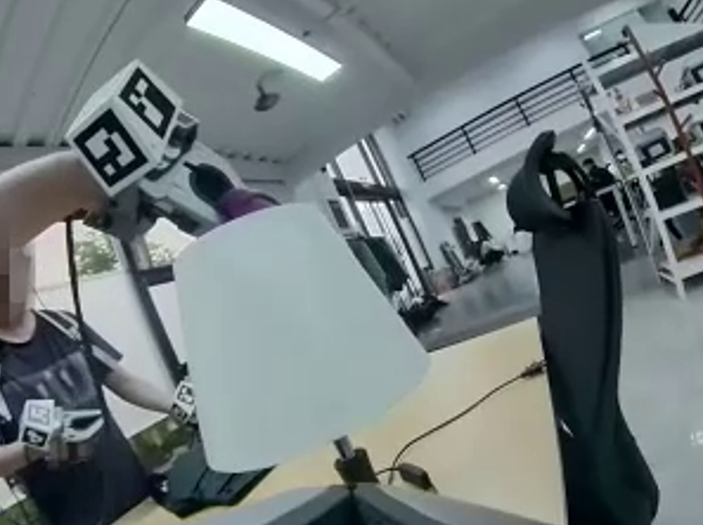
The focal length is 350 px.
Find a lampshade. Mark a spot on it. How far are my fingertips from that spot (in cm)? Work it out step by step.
Where the fingertips would meet: pixel (331, 478), depth ~ 10.7 cm
Lampshade: pixel (282, 334), depth ~ 22.6 cm
Ahead = object depth - fingertip depth = 22.6 - 10.7 = 11.9 cm
Right of the fingertips ~ -3.8 cm
Down from the fingertips ~ -3.8 cm
Straight-line distance = sqrt(ahead**2 + right**2 + down**2) = sqrt(11.9**2 + (-3.8)**2 + (-3.8)**2) = 13.1 cm
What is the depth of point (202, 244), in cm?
24.1
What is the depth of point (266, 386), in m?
0.22
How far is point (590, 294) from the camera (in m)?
0.46
